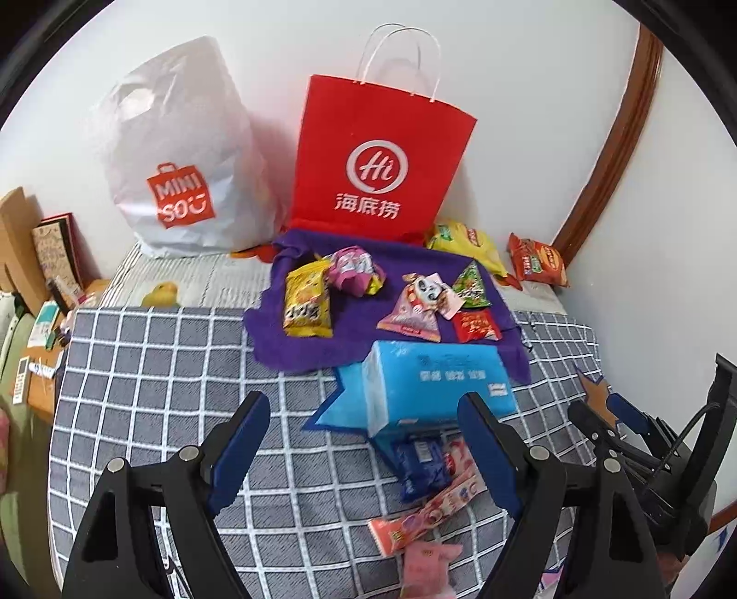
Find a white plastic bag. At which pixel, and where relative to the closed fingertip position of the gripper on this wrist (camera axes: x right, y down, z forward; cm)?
[180,157], offset (-21.8, -22.8, 11.2)

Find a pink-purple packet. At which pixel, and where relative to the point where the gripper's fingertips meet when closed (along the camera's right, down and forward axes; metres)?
(353, 272), offset (-0.012, -0.090, 0.191)

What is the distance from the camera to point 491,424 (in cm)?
8.6

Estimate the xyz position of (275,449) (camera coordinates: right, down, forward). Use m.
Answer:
(-0.083, 0.121, 0.237)

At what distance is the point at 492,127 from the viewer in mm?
413

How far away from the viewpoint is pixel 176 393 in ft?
0.794

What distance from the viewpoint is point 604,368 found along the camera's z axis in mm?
506

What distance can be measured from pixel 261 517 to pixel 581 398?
0.493 metres

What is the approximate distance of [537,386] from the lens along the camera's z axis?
0.363 metres

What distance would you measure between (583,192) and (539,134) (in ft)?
0.771

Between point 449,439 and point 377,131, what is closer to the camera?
point 449,439

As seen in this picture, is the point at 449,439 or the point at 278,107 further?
the point at 278,107

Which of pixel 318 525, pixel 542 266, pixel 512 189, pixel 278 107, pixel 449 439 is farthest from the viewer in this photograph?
pixel 542 266

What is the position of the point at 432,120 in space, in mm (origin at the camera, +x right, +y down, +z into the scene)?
(91, -263, 298)

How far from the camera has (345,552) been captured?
7.24 inches

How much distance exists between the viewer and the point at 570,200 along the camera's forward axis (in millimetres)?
547

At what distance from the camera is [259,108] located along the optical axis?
343 mm

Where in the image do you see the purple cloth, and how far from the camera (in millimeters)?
[359,318], 366 millimeters

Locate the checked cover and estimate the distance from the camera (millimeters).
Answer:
(152, 369), 247 millimeters

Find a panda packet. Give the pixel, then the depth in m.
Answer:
[417,304], 0.339 m

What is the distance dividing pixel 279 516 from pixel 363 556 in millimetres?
82

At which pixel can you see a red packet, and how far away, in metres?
[476, 325], 0.382 metres

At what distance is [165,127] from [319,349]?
1.017ft
